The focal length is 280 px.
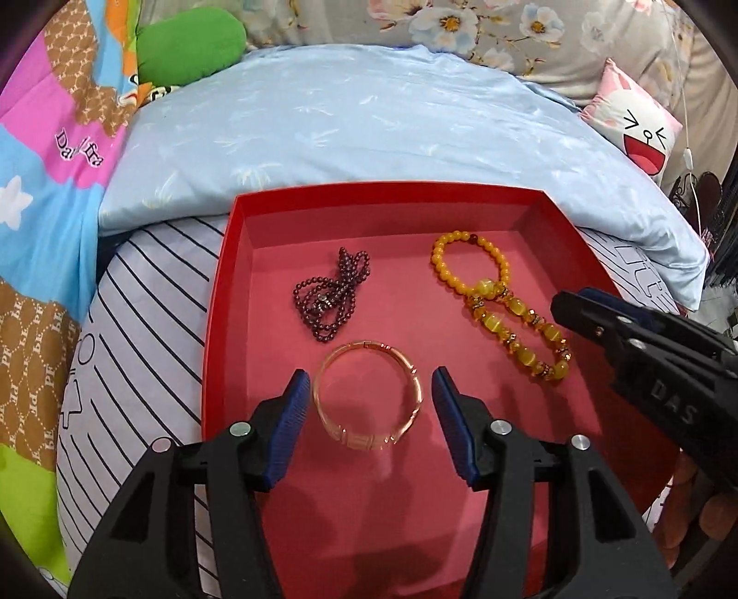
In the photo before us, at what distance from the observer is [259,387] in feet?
0.46

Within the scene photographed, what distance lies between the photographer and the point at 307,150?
0.22 meters

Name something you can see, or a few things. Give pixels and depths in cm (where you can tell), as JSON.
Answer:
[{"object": "green cushion", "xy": [189, 41]}, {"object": "dark purple bead strand", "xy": [332, 295]}, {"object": "small yellow bead bracelet", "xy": [466, 262]}, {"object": "pink face pillow", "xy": [641, 124]}, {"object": "light blue quilt", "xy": [369, 120], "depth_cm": 26.6}, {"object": "rose-gold bangle", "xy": [369, 401]}]

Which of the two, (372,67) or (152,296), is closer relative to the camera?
(152,296)

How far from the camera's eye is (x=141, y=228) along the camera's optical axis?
20.2 centimetres

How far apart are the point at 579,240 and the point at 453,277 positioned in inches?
4.18

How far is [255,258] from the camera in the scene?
18.8 cm

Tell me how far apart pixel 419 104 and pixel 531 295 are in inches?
11.75

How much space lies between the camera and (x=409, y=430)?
0.442ft

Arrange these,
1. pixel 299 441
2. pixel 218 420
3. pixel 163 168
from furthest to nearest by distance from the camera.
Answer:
pixel 163 168, pixel 299 441, pixel 218 420

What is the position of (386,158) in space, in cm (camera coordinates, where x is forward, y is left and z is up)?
(21.8, -1.5, 11.9)

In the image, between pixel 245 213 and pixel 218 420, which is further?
pixel 245 213

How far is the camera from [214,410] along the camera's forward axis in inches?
3.73

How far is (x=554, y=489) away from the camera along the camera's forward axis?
0.06m

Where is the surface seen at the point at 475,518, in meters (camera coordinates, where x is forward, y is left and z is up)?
(0.107, -0.055, -0.113)

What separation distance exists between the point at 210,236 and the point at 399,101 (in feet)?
0.99

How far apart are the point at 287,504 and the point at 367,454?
0.05 meters

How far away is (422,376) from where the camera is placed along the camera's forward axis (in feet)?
0.50
